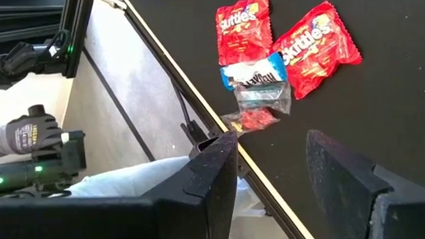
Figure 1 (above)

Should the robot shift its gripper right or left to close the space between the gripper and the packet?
right
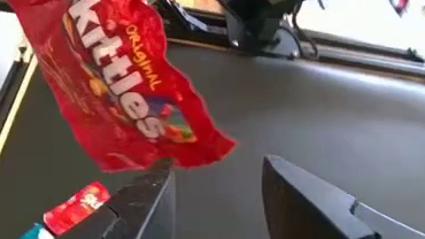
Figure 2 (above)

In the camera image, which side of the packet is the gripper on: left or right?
right
